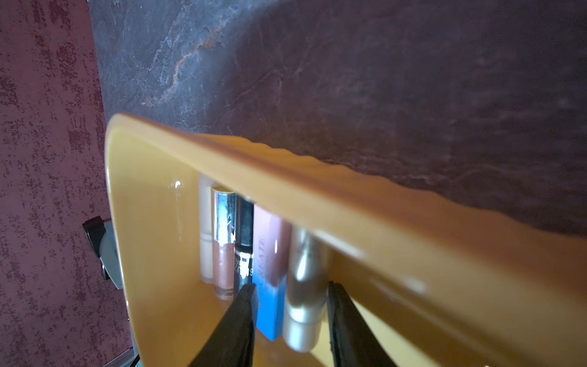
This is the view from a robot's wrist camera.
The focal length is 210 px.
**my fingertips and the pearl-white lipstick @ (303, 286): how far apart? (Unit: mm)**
9

